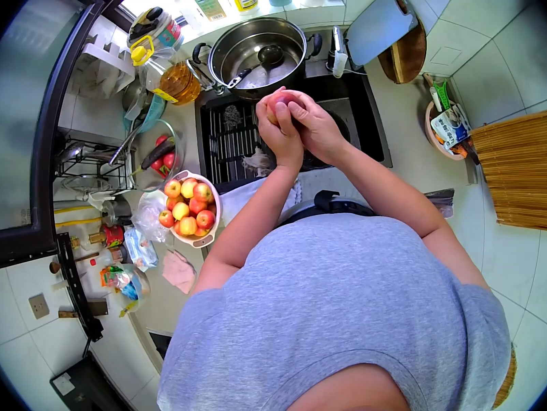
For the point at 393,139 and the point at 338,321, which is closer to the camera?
the point at 338,321

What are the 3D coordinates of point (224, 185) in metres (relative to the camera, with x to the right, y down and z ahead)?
(-0.184, -0.076, 0.780)

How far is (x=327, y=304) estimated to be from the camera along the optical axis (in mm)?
178

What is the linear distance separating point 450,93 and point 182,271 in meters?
1.266

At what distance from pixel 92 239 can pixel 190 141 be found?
1.974ft

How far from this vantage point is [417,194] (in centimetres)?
29.6

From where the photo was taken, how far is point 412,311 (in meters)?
0.142

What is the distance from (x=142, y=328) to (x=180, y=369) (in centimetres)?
102.2

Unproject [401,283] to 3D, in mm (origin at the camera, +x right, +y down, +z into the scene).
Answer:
(124, 77, 167)

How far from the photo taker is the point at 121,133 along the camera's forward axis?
2.240 feet

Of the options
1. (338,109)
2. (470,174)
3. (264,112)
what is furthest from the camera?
(338,109)

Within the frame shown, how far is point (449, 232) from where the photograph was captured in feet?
0.817

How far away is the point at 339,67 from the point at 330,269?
47.1cm

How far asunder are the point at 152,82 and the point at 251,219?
0.679m

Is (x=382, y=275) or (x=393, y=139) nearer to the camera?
(x=382, y=275)

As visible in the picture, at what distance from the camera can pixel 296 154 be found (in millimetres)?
351

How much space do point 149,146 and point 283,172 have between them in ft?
2.329

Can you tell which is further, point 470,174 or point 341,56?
point 470,174

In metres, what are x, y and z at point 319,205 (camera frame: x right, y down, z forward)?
(0.085, -0.001, 0.380)

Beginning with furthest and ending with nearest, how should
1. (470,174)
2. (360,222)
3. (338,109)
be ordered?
(338,109) > (470,174) > (360,222)

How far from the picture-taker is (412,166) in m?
0.626

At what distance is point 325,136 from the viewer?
309 millimetres

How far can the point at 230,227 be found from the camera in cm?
37.2
